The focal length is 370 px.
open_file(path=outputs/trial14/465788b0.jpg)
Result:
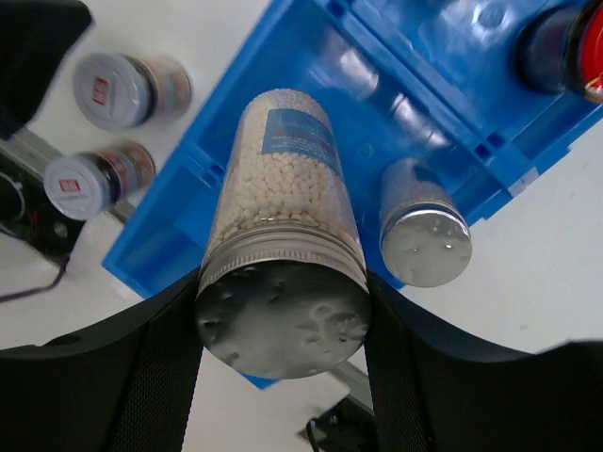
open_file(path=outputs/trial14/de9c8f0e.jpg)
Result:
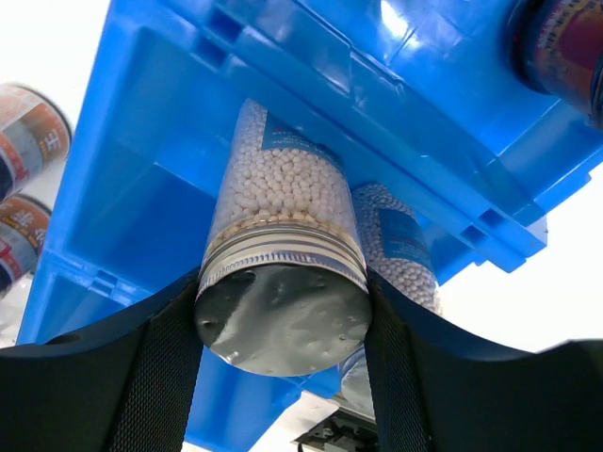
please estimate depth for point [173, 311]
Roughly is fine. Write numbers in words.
Ten centimetres.
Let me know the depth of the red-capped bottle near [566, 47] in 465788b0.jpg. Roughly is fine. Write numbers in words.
Twenty-one centimetres.
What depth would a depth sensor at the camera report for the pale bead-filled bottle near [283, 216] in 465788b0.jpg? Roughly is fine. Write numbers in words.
Twelve centimetres.
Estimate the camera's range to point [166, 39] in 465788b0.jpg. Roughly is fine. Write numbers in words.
Thirty-seven centimetres.
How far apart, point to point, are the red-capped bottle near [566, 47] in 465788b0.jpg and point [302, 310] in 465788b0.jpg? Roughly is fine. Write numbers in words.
Twenty-three centimetres.
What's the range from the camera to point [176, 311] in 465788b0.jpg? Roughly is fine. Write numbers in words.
Eleven centimetres.
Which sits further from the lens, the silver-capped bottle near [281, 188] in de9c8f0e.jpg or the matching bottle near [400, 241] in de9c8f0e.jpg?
The matching bottle.
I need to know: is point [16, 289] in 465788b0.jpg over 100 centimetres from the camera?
No.
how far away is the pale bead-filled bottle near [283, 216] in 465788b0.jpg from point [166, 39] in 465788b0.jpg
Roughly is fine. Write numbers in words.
Thirty-three centimetres.
